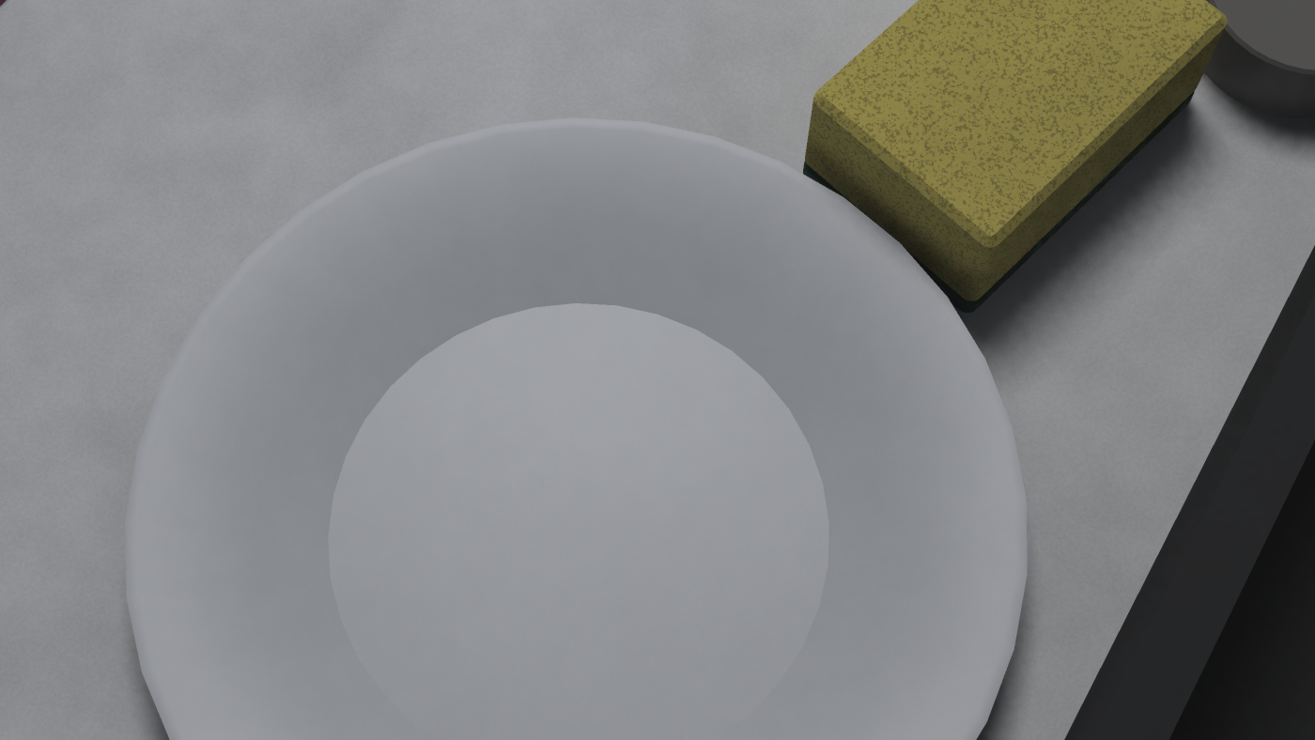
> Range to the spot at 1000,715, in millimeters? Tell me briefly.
Depth: 482 mm.
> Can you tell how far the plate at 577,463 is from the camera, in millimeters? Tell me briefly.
Approximately 501 mm.
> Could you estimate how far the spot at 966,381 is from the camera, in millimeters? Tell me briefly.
About 496 mm from the camera.
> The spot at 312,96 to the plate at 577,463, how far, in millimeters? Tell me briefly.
It's about 127 mm.
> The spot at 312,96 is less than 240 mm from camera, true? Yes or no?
no
